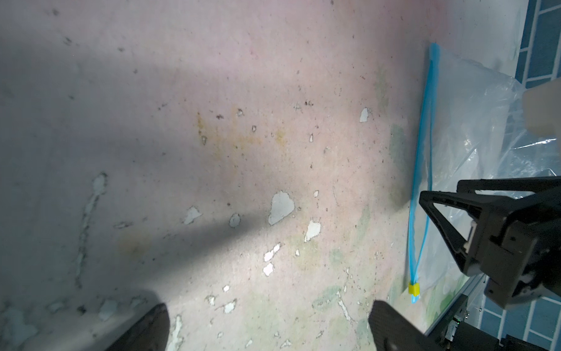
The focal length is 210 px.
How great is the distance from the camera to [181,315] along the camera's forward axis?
0.096 meters

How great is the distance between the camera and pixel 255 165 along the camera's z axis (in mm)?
114

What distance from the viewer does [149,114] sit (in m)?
0.082

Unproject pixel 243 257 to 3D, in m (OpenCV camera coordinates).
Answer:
(-0.021, 0.044, 0.115)

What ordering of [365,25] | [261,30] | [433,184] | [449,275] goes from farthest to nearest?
[449,275]
[433,184]
[365,25]
[261,30]

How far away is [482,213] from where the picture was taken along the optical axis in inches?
6.68

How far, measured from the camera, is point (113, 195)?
77 mm

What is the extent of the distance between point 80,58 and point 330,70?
0.126 m

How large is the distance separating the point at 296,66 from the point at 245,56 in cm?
3.3

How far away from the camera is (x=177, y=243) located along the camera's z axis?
9.2cm

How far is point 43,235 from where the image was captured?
66 mm

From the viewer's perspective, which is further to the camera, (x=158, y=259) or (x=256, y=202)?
(x=256, y=202)

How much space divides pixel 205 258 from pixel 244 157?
5.3 cm

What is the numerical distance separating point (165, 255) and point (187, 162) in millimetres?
40

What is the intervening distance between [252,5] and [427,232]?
0.312m

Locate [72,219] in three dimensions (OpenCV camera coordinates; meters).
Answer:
(-0.076, 0.015, 0.070)

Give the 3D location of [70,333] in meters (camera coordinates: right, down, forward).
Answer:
(-0.080, 0.056, 0.070)

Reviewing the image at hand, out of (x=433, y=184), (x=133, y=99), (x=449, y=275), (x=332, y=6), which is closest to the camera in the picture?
(x=133, y=99)

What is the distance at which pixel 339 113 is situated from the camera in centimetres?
15.2

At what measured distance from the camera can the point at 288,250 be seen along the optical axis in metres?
0.136

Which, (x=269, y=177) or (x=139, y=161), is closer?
(x=139, y=161)

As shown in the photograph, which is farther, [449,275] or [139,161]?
[449,275]
